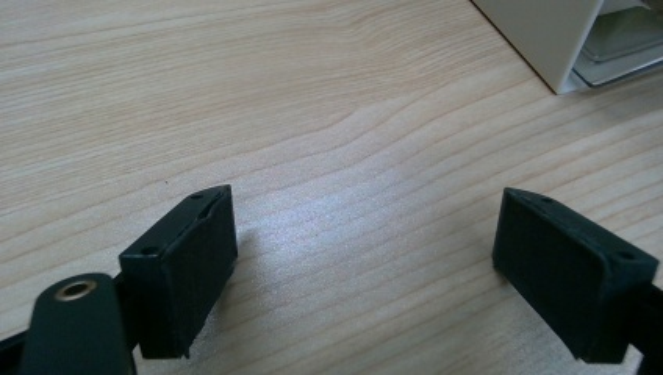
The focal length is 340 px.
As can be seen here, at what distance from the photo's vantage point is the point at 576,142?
123 mm

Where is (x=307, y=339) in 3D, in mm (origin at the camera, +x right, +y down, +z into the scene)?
(-7, 41, 92)

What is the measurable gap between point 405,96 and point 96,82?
12.5cm

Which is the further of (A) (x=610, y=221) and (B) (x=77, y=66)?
(B) (x=77, y=66)

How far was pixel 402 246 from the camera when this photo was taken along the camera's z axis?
0.10 m

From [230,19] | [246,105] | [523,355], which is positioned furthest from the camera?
[230,19]

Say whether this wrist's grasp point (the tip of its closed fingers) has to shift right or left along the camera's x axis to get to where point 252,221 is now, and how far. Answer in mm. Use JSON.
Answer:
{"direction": "left", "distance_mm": 35}

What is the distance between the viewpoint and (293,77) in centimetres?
13.9

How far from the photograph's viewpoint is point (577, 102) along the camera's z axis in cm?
13.2

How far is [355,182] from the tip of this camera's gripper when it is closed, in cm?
1.0

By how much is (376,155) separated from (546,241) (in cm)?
6.4

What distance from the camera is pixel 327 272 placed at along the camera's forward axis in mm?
101

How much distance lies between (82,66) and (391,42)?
0.13 meters

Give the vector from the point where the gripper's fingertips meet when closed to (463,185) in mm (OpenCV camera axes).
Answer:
(35, -8, 2)

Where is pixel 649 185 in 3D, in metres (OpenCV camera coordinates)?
(0.108, -0.001, 0.114)

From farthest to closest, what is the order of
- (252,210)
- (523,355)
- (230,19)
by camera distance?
1. (230,19)
2. (252,210)
3. (523,355)

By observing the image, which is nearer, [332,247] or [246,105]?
[332,247]

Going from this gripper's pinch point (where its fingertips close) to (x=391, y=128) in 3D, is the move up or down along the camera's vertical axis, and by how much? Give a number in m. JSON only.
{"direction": "up", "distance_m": 0.029}

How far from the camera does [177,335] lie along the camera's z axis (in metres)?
0.07

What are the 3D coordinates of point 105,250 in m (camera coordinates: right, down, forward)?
(-0.070, 0.019, 0.104)

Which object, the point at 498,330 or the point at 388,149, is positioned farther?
the point at 388,149

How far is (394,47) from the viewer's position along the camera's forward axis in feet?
0.48

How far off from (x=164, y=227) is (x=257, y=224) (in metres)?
0.04

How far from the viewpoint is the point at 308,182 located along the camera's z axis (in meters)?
0.12

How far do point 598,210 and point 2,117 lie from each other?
216 mm

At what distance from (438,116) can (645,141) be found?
7.4 centimetres

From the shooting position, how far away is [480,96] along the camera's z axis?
134mm
